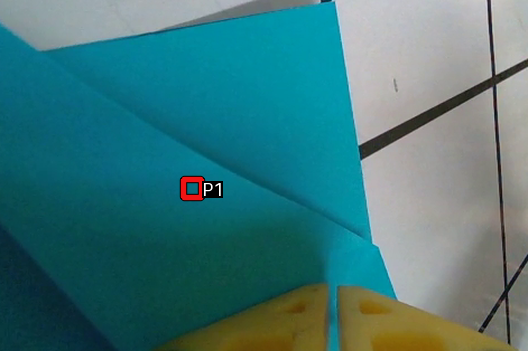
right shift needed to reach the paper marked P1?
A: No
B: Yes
A
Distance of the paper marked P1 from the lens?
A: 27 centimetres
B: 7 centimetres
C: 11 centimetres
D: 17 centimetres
B
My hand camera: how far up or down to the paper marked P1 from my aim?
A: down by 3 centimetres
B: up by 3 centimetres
B
